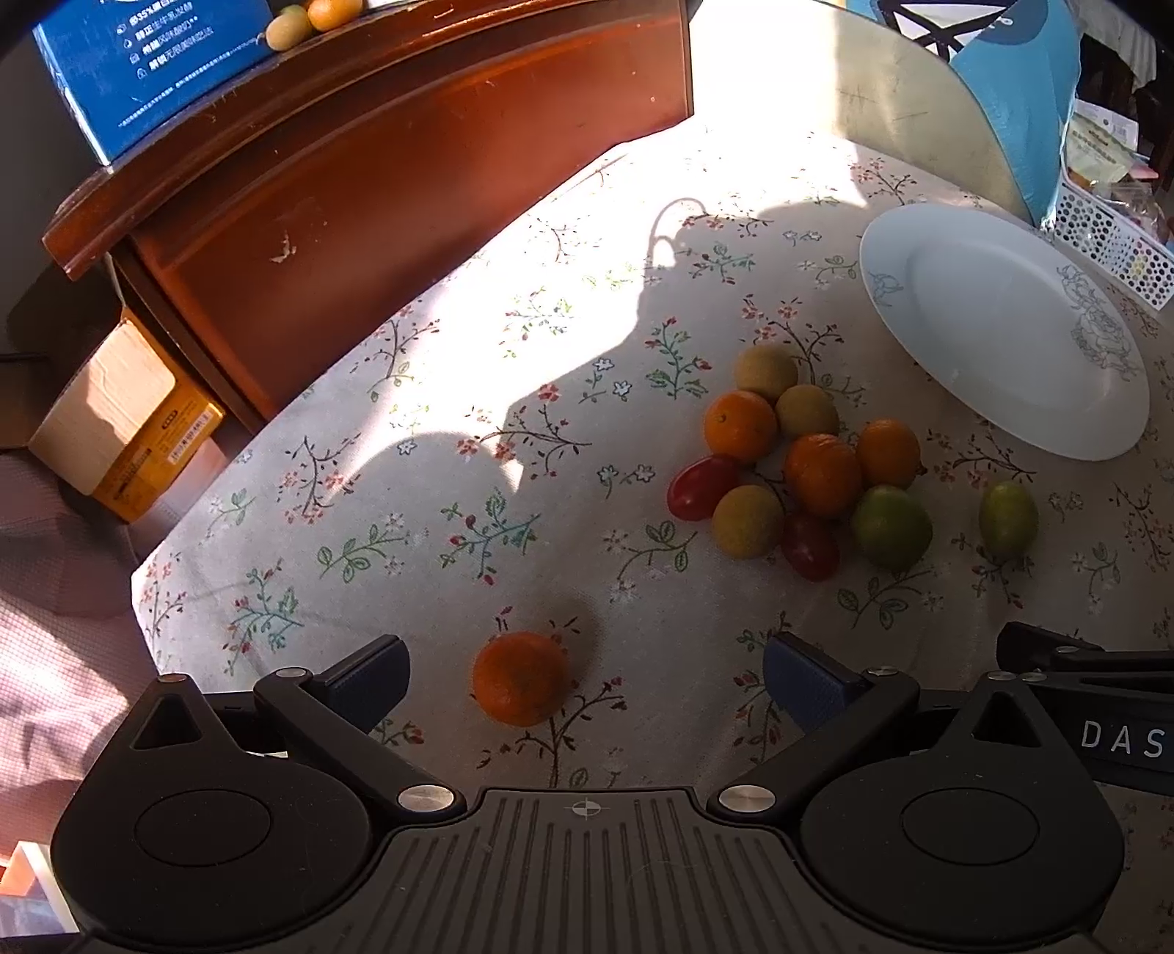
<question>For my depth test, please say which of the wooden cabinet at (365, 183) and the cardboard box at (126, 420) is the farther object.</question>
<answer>the cardboard box</answer>
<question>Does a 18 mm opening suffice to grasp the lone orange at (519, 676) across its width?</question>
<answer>no</answer>
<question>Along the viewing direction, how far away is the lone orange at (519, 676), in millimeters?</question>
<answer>about 161 mm</answer>
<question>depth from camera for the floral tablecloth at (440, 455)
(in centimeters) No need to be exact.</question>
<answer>about 24 cm</answer>
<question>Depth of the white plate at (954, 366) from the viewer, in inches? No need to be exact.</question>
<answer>about 9 in</answer>
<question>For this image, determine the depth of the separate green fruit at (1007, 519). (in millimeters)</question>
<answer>about 167 mm</answer>
